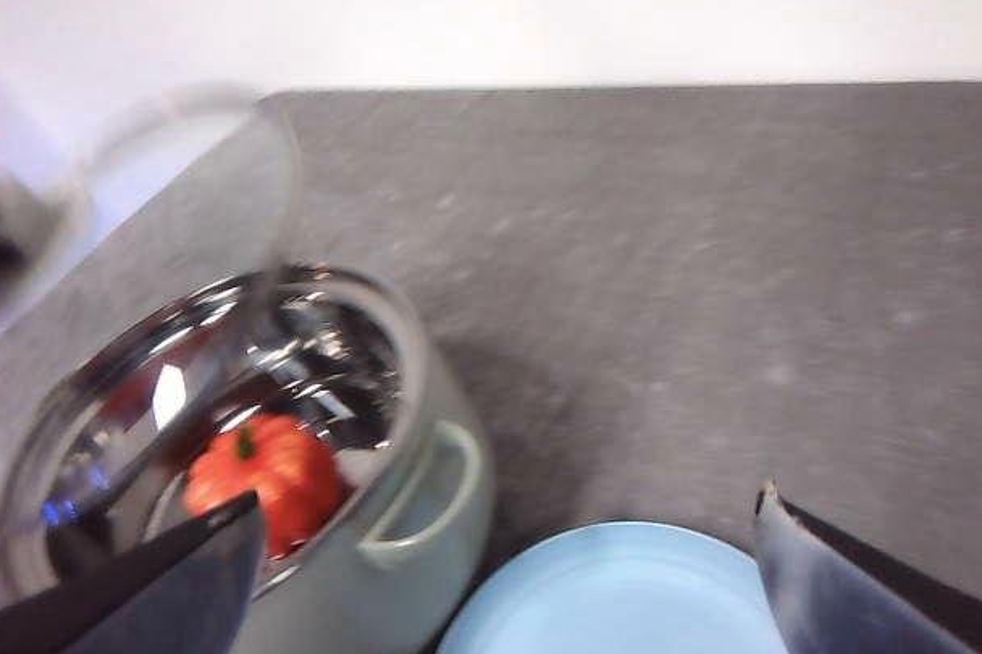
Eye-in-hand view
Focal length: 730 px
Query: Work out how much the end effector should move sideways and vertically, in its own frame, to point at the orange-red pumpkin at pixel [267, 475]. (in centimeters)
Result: You'd move 12.5 cm to the left and 11.6 cm down.
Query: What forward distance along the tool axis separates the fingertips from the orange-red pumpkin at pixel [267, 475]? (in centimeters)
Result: It's 21.7 cm.
